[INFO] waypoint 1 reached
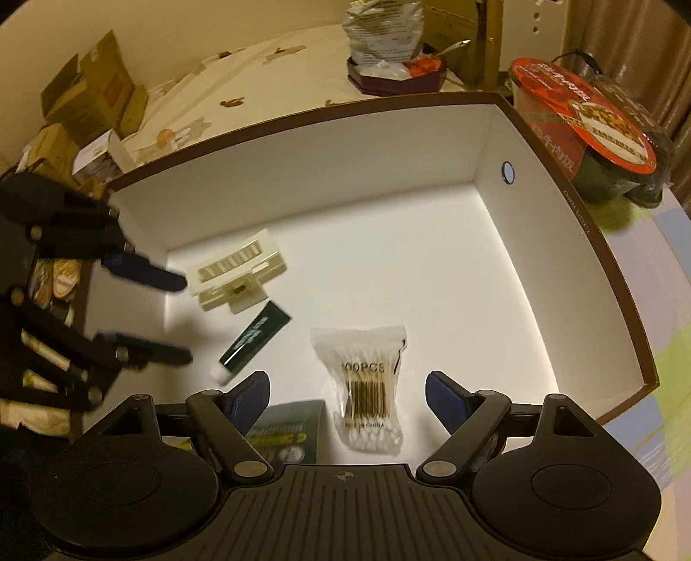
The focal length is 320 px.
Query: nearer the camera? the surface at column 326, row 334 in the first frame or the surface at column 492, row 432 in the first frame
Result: The surface at column 492, row 432 in the first frame, I think.
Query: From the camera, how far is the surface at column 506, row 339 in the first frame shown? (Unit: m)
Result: 0.242 metres.
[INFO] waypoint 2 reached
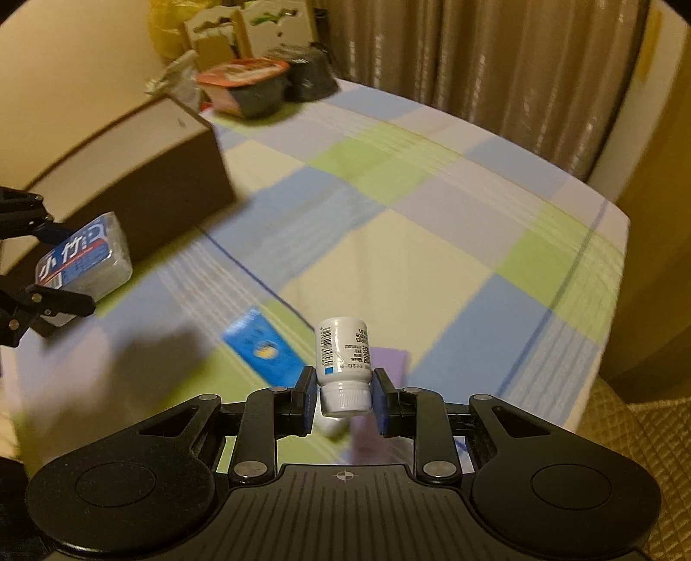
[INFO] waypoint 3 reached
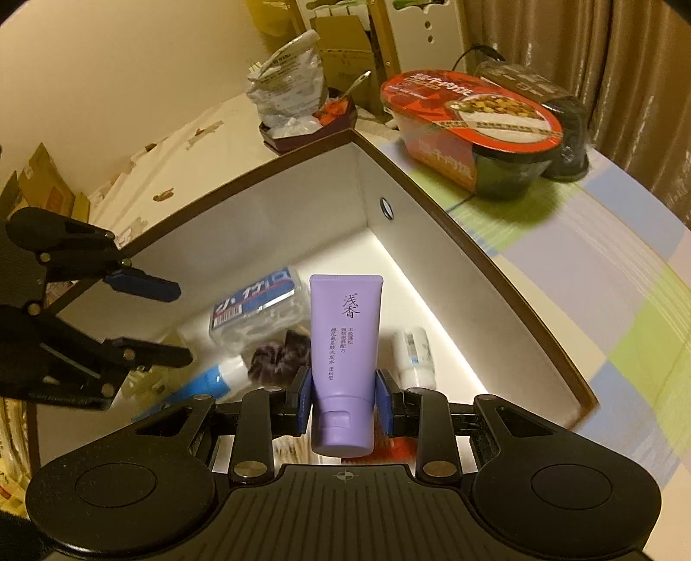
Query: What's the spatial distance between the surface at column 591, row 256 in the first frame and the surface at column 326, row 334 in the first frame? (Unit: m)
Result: 0.207 metres or so.
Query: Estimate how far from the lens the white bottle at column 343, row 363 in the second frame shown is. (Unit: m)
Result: Roughly 0.140 metres from the viewpoint.
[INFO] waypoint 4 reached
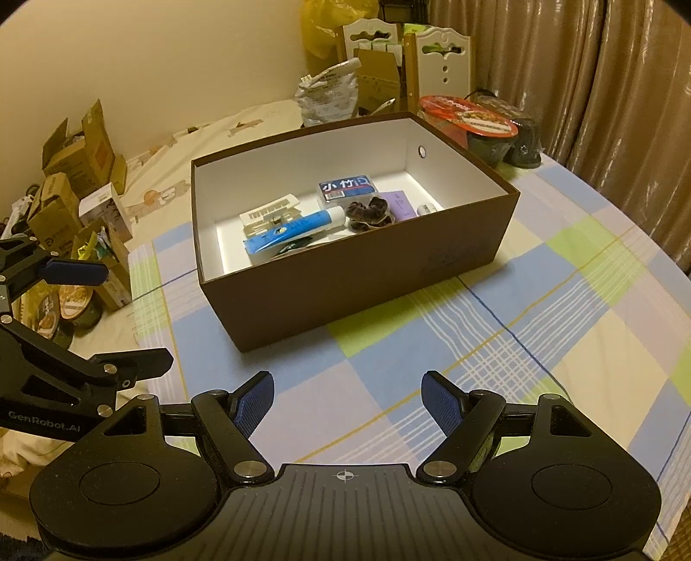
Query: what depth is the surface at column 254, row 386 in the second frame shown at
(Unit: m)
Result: Roughly 0.266 metres from the viewpoint.
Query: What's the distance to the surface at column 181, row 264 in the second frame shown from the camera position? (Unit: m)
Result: Somewhere near 0.347 metres.
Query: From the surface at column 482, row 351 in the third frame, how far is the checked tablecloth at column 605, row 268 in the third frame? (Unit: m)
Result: Around 0.194 metres.
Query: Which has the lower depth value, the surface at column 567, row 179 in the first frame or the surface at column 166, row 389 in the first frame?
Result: The surface at column 567, row 179 in the first frame is closest.
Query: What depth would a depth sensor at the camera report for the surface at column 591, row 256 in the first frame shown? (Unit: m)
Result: It's 0.157 metres away.
